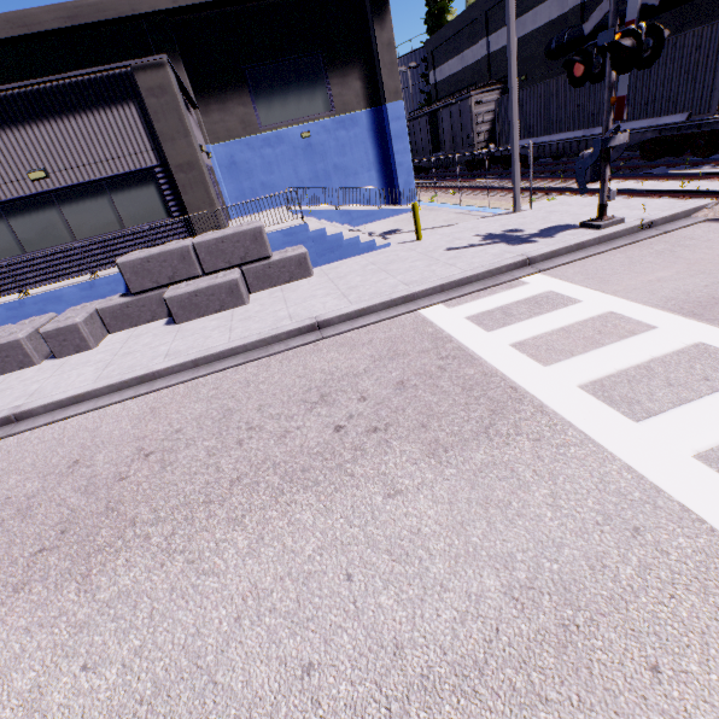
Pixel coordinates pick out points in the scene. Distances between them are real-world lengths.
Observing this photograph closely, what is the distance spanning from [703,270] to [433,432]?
6.18 m

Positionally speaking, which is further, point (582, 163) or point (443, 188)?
point (443, 188)

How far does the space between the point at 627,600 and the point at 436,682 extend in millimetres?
1435

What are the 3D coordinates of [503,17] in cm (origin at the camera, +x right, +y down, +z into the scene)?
(979, -2330, 2582)

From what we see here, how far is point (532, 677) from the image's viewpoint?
2481mm

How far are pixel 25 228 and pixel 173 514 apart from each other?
12.1m

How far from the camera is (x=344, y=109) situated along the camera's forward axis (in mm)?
19439

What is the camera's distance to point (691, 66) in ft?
42.0

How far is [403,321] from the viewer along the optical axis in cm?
776

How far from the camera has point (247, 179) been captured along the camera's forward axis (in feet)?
64.3

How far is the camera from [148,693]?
285 centimetres

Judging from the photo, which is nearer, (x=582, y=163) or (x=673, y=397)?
(x=673, y=397)

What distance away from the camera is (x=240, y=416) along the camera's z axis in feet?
19.4

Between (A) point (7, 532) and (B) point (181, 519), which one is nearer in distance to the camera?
(B) point (181, 519)

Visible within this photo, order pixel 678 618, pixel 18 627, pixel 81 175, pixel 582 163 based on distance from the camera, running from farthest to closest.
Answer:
pixel 81 175 > pixel 582 163 > pixel 18 627 > pixel 678 618

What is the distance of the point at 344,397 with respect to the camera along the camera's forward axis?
18.9ft

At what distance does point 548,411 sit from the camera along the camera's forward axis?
179 inches

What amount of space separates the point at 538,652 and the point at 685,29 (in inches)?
983

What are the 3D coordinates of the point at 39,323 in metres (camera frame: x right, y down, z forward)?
(-8.47, -0.95, 10.04)

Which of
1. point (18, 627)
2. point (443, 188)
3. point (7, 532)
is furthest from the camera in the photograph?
point (443, 188)

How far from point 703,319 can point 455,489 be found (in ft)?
15.4

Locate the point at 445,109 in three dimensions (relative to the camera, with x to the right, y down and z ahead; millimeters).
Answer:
(6045, -17621, 26772)

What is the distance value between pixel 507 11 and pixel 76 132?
12.7 m
